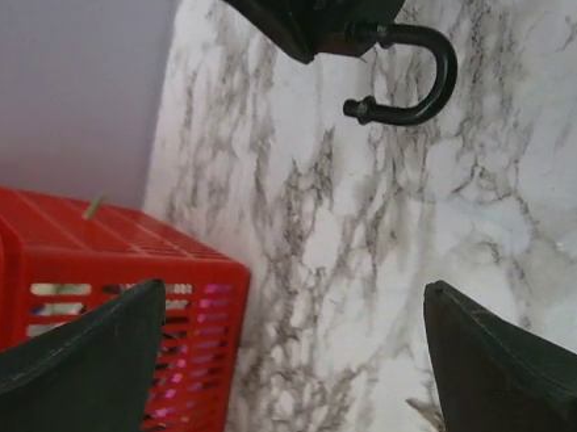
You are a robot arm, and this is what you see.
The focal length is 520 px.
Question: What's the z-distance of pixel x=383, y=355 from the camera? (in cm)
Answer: 39.5 cm

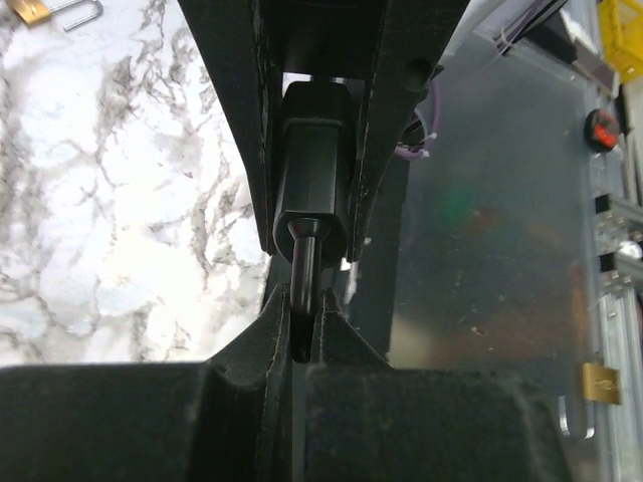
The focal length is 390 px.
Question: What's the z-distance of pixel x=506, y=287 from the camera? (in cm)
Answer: 55.9 cm

